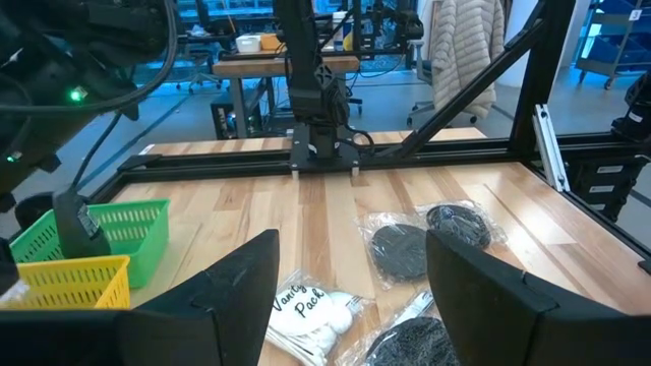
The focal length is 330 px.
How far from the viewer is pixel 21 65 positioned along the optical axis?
0.206 metres

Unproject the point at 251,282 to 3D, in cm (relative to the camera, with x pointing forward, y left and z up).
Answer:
(7.5, 1.7, -2.2)

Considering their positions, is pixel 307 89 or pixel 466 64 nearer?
pixel 307 89

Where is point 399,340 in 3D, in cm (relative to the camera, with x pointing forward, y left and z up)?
(27.1, -5.9, -12.7)

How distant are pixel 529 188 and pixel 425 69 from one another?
2923mm

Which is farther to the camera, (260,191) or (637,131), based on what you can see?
(637,131)

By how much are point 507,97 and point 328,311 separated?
3.894m

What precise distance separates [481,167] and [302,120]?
1.088 ft

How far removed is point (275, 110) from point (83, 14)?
108.70 inches

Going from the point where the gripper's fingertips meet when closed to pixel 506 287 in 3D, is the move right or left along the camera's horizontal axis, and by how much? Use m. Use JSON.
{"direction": "right", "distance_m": 0.027}

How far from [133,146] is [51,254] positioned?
116.46 inches

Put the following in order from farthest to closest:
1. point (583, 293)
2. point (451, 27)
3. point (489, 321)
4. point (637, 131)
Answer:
point (451, 27)
point (637, 131)
point (583, 293)
point (489, 321)

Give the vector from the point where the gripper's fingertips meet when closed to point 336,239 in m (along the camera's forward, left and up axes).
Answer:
(0.324, -0.001, -0.051)

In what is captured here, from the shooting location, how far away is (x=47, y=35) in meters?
0.211

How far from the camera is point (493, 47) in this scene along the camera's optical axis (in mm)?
2574

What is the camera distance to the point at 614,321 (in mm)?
45

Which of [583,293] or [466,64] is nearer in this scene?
[583,293]

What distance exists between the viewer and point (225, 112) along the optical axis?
2.452 meters

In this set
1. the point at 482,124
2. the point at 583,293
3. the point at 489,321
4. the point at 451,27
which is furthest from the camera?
the point at 482,124

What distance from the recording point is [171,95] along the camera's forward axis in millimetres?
4337

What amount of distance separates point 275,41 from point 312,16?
169.8 cm

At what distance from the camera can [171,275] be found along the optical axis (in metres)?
0.387

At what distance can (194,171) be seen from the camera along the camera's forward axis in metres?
0.596

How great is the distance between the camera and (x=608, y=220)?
439 mm

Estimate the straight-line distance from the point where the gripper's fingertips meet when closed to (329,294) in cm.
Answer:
23.4

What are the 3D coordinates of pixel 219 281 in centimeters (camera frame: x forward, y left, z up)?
(6.8, 2.2, -2.0)

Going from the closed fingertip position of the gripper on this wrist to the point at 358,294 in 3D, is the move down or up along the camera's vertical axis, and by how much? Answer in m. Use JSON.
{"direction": "down", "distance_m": 0.097}
